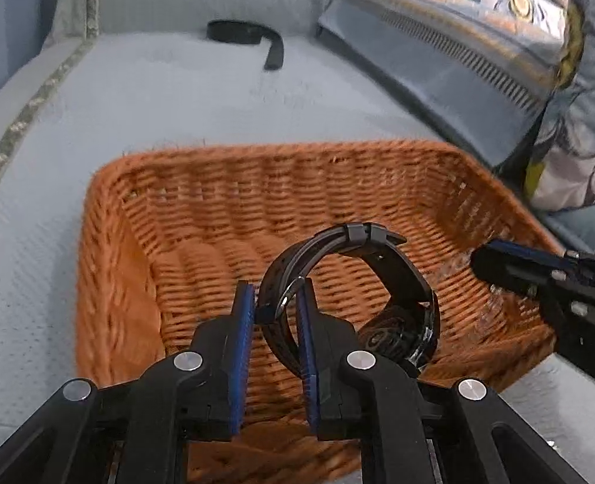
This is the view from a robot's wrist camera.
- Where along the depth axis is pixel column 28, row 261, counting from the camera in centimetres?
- approximately 20.4 cm
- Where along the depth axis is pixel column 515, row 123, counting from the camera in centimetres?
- approximately 42.4 cm
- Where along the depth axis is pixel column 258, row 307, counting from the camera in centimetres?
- approximately 12.5 cm
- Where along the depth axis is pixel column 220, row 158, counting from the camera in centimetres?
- approximately 22.0 cm
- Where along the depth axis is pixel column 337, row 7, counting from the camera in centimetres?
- approximately 83.5 cm
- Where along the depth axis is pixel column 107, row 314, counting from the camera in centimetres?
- approximately 13.1 cm
